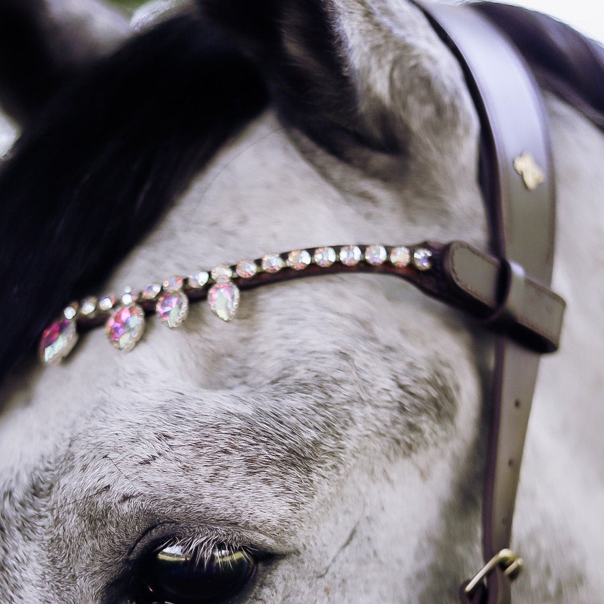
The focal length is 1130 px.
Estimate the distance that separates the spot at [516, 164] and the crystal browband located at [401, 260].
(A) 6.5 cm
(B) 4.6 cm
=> (A)
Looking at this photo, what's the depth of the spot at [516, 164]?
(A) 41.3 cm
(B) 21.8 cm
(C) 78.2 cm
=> (A)
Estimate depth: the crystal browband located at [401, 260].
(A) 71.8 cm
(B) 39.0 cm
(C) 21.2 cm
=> (B)
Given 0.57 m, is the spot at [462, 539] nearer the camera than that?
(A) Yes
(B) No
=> (A)
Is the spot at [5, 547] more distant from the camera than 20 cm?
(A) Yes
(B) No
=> (A)
